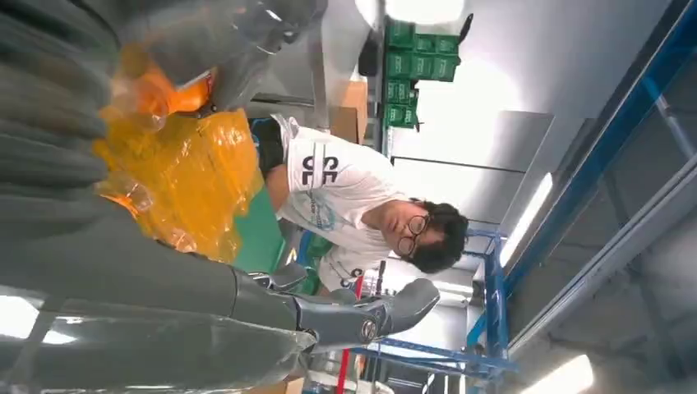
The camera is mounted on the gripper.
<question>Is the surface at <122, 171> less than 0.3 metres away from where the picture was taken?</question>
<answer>No.</answer>
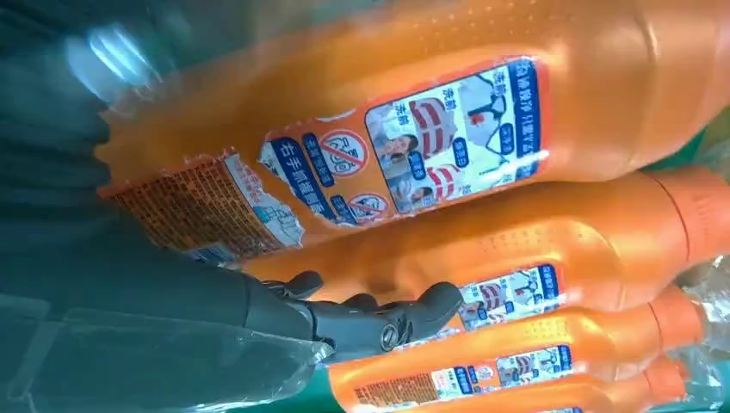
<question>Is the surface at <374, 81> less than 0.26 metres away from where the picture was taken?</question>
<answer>Yes.</answer>
